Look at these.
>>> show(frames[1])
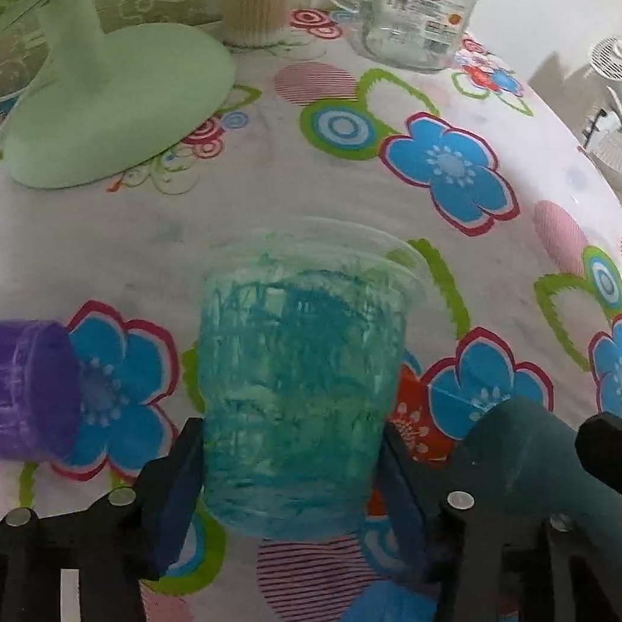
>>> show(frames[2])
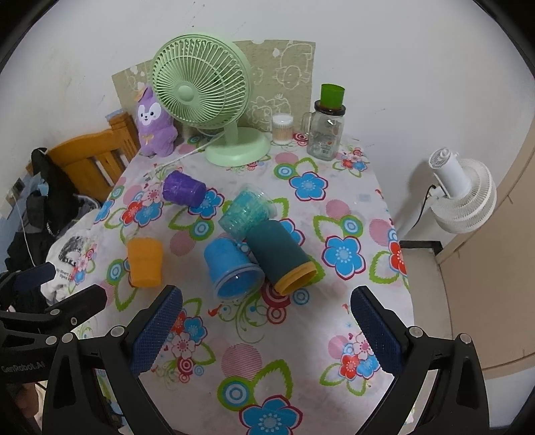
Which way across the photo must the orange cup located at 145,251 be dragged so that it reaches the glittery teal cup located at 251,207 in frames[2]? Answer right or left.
Right
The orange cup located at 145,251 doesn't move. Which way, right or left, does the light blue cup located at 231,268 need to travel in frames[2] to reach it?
Left
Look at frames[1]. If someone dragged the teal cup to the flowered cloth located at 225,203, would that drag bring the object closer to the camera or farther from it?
Farther
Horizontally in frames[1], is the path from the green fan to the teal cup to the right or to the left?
Right
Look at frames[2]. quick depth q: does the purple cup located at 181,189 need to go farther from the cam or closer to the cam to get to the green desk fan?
Closer
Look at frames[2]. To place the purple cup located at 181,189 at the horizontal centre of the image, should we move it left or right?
Right
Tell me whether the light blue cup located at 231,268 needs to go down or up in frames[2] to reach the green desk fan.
Up
